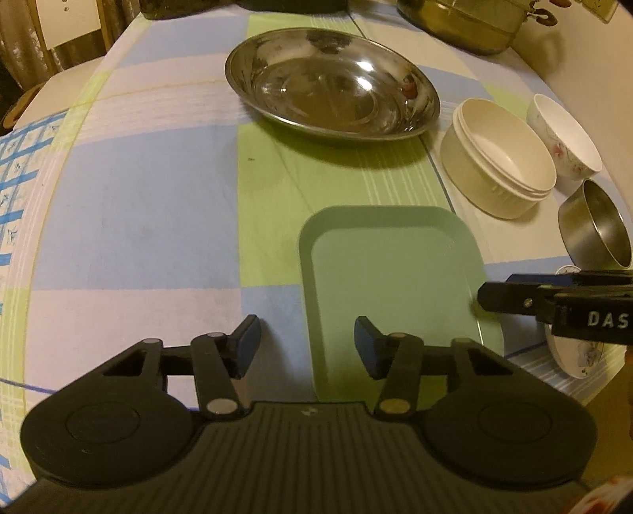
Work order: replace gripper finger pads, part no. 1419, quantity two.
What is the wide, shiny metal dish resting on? It is resting on a table covered with a checked cloth.
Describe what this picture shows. A black robot gripper is positioned over a table with a pastel checked cloth, holding a green tray, a shiny metal dish, several bowls and a pot.
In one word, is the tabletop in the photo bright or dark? Bright
Can you tell if the spot at pixel x=230, y=246 is closer to the camera than the steamer pot at x=467, y=23? True or false? True.
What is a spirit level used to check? A spirit level is used to check whether a surface is perfectly horizontal or vertical.
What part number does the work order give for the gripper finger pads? The part number is 1419.
